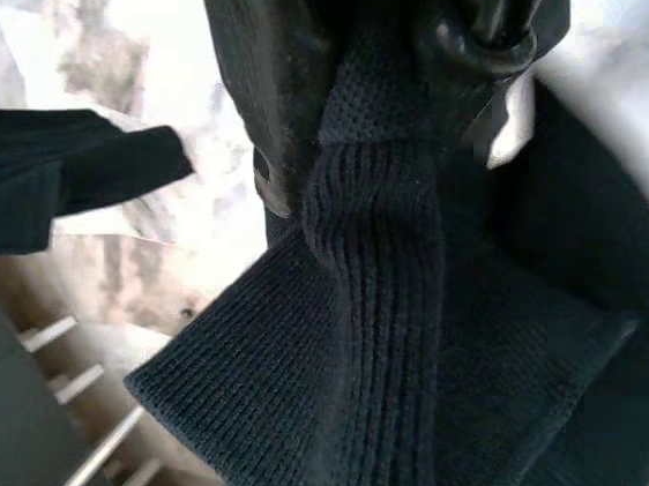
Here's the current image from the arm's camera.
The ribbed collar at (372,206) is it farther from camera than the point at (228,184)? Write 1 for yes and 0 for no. 0
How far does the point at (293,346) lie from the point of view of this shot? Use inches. 3.0 in
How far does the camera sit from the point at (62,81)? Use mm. 1147 mm
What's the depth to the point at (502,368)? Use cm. 8.3 cm
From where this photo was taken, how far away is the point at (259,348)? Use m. 0.078 m
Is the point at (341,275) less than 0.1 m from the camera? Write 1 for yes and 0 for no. 1
